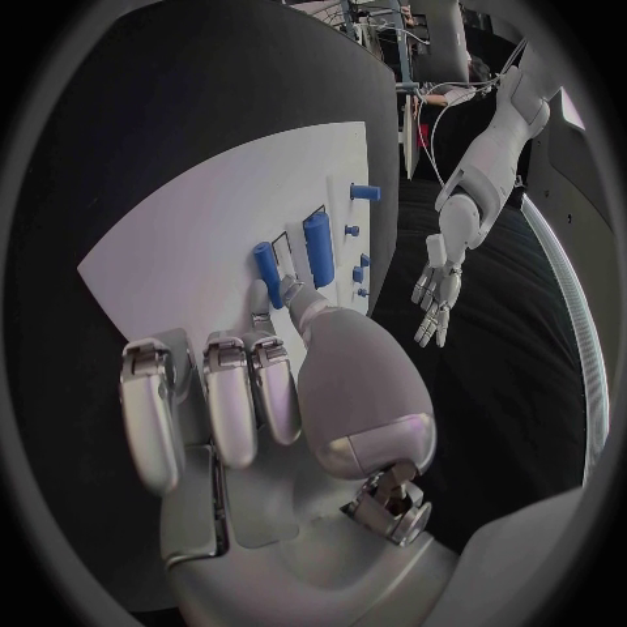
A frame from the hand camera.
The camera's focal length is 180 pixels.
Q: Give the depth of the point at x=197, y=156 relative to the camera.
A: Looks like 83 mm.
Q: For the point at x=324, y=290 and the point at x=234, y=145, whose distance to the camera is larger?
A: The point at x=324, y=290 is the farther one.
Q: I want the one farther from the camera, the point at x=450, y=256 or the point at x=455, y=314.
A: Probably the point at x=455, y=314.
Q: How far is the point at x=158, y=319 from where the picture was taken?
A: Depth: 86 mm.
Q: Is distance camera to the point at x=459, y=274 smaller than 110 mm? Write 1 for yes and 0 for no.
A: 0
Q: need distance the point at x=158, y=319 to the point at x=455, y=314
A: ~1126 mm
